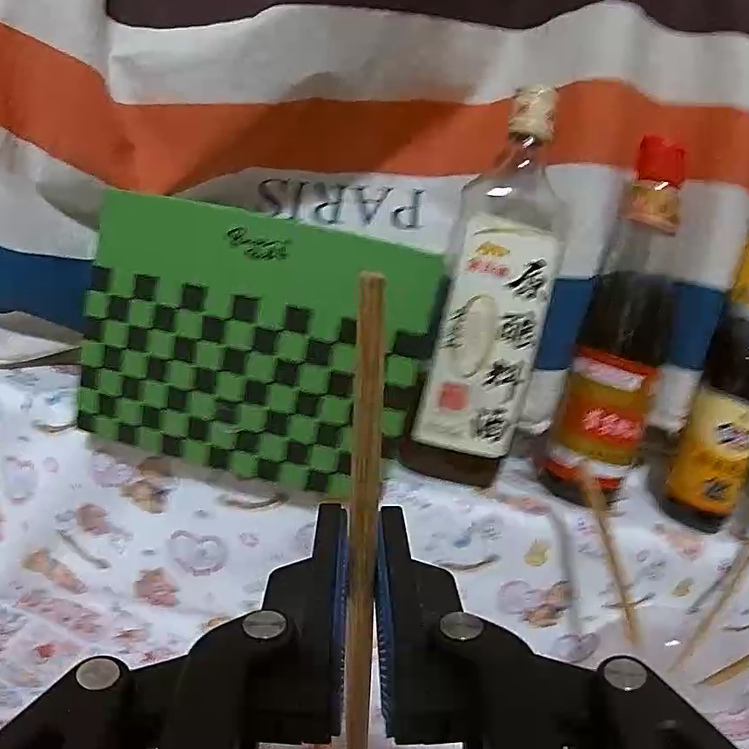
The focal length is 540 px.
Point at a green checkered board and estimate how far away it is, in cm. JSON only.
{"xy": [217, 341], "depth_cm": 25.6}
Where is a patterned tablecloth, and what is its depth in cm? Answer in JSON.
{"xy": [8, 542], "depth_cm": 29.8}
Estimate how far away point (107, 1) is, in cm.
27.4
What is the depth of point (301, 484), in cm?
27.4
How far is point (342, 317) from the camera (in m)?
0.252
